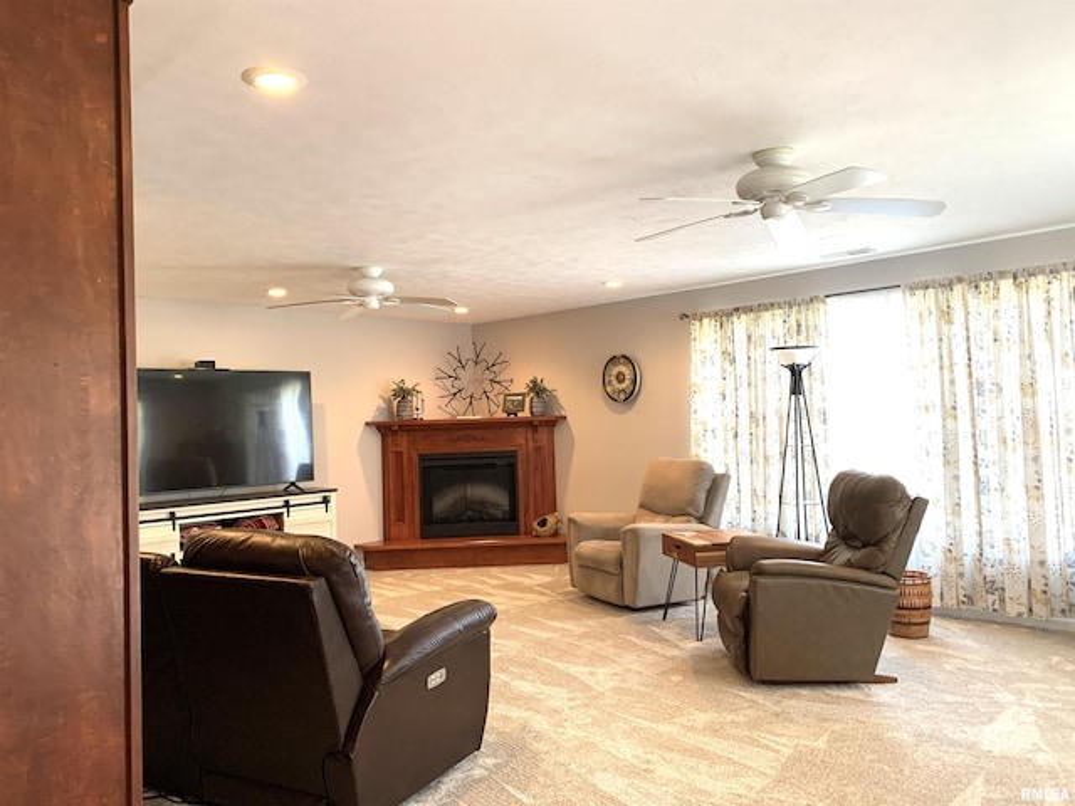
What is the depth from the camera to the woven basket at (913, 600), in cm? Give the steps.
Edge pixels: (917, 570), (908, 638)
Real span across the view ≈ 40.4 cm
Span in pixels = √((917 − 908)² + (638 − 570)²) = 69 px
Focal length ≈ 780 px
Distance from the camera = focal length × real span ÷ span in pixels = 780 × 40.4 ÷ 69 = 456.7 cm
